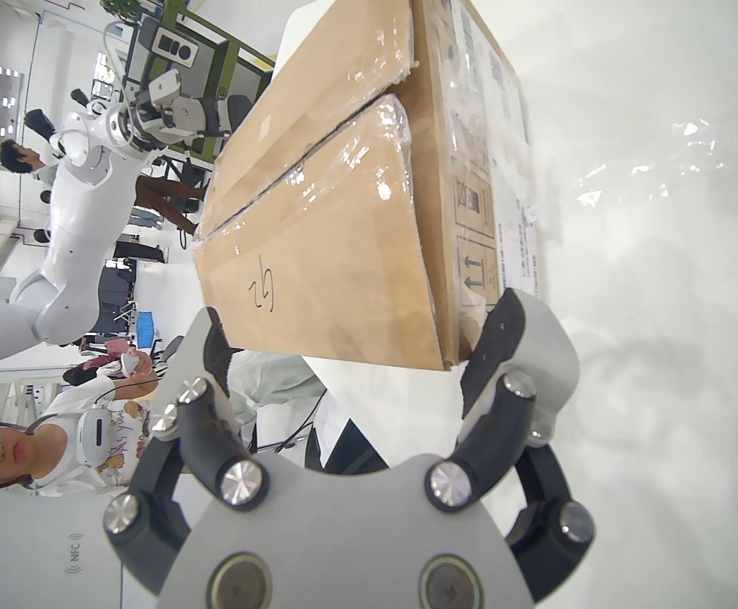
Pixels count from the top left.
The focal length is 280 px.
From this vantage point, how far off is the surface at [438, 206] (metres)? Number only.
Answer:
0.12
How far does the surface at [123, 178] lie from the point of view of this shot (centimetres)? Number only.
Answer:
40
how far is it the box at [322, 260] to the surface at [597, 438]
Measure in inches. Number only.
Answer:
10
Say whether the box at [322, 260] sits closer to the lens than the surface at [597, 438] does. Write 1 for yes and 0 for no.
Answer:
1
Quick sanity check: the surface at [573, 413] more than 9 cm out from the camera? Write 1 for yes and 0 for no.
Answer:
1
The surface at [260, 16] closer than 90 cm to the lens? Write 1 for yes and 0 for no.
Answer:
0
